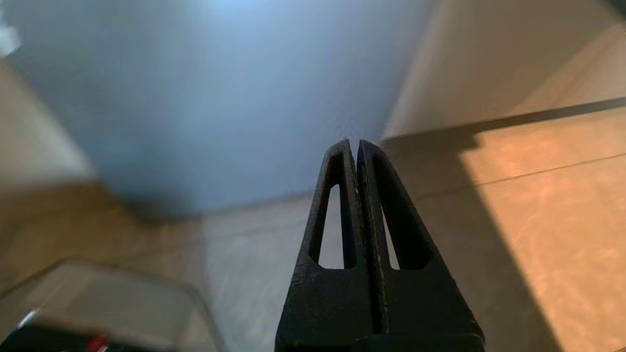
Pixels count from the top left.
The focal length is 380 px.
Query: i need the depth for the tiled floor at (564,200)
Result: 1126 mm.
Query: Which would the camera see as farther away: pixel (1,233) or pixel (494,148)?
Result: Pixel (494,148).
Query: Can you see whether pixel (553,168) or pixel (234,337) is farther from the camera?
Result: Pixel (553,168).
Query: Assess if pixel (611,149) is at a larger distance from the camera than pixel (144,153).
Result: Yep.
Query: Find the real distance, not the image one, between the tiled floor at (564,200) and pixel (494,148).
Result: 254 mm.
Query: What's the depth to pixel (176,8)?
Result: 482 mm.
